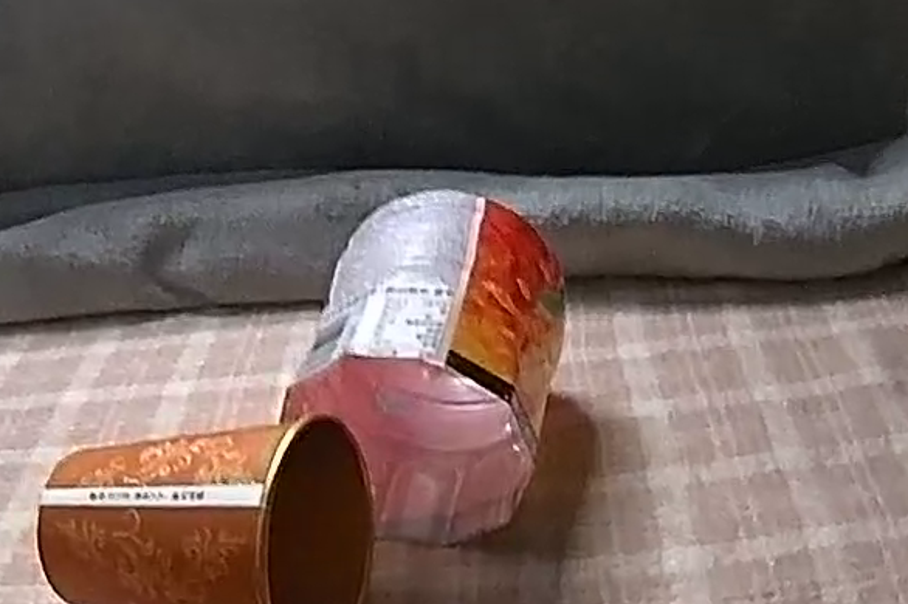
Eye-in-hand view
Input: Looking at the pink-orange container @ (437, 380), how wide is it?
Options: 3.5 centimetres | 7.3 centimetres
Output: 7.3 centimetres
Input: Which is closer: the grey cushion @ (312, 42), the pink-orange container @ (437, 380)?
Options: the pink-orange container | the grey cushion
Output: the pink-orange container
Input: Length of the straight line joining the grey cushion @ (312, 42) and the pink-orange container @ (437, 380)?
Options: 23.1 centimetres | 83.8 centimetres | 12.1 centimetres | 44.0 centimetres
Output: 23.1 centimetres
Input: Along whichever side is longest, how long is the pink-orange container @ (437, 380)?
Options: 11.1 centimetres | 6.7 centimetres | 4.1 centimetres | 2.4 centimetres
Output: 11.1 centimetres
